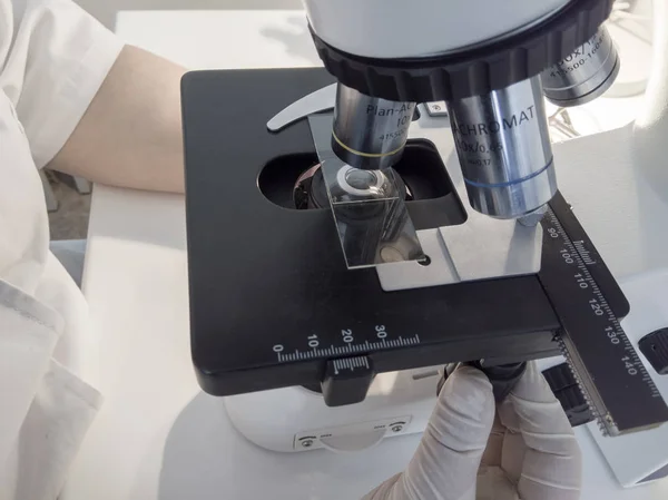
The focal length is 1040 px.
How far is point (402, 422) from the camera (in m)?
0.37
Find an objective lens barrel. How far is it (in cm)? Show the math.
Pixel: (504, 149)
Opposite edges: (498, 90), (513, 217)
Size in pixels = √((513 − 498)² + (217 − 90)²) = 128 px
Real size ≈ 3.5 cm
Depth = focal length × real size / size in pixels = 1040 × 3.5 / 128 = 28.4 cm
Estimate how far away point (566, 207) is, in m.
0.35
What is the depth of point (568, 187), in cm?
35.8
